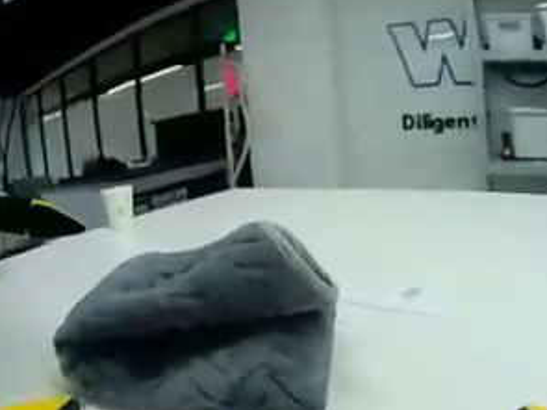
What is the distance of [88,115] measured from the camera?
16.330ft

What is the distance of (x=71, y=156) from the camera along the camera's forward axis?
17.600 feet

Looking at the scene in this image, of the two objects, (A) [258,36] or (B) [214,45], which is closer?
(A) [258,36]

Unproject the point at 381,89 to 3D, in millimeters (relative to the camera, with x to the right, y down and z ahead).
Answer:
(722, -786, 2520)

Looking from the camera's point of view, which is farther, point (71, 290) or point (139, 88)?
point (139, 88)

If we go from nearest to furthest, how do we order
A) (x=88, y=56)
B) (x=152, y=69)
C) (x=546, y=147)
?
1. (x=546, y=147)
2. (x=152, y=69)
3. (x=88, y=56)

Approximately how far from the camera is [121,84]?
4510 mm

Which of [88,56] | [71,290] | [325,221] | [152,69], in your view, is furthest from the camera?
[88,56]

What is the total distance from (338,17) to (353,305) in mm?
2651

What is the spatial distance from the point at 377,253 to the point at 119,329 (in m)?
0.348

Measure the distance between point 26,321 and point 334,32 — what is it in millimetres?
2638

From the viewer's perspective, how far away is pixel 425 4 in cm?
223.2

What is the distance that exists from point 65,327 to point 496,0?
8.583 ft

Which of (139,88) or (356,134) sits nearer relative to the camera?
(356,134)

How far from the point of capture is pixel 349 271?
1.422ft

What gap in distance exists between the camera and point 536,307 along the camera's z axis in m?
0.288

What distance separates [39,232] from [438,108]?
251.8 cm

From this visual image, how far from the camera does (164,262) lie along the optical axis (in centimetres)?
26.5

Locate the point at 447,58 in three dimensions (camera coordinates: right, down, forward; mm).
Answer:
(1115, -964, 2244)

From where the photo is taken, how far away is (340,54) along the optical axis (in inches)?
101.46

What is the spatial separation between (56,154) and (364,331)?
644.2 centimetres

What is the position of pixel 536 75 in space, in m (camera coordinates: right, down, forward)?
(1.601, -0.828, 1.929)

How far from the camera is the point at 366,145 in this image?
264.5 centimetres
